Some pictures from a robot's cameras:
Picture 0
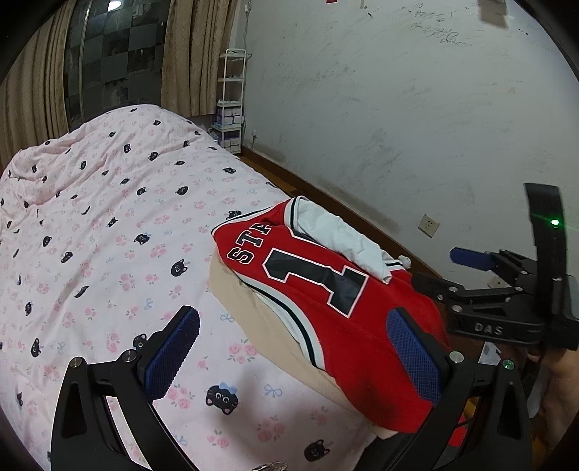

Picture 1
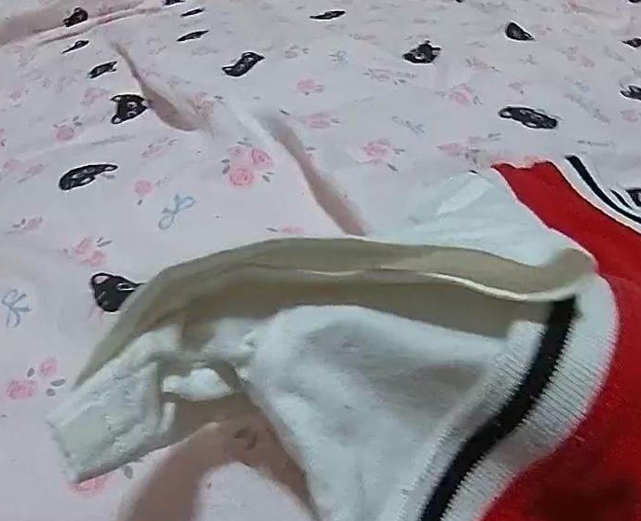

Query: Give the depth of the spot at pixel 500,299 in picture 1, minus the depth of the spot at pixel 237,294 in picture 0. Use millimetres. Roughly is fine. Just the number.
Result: -164
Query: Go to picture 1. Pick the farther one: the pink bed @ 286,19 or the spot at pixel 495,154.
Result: pink bed @ 286,19
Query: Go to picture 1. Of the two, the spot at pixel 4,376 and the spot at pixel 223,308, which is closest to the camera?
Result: spot at pixel 223,308
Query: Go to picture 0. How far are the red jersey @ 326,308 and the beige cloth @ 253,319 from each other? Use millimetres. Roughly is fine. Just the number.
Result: 83
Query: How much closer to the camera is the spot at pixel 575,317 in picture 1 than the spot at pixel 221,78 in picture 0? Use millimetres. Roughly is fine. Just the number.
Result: 1338
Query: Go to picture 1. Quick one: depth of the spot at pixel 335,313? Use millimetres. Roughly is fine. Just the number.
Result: 108
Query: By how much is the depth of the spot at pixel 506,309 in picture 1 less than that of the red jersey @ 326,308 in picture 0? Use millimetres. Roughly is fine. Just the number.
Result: 125
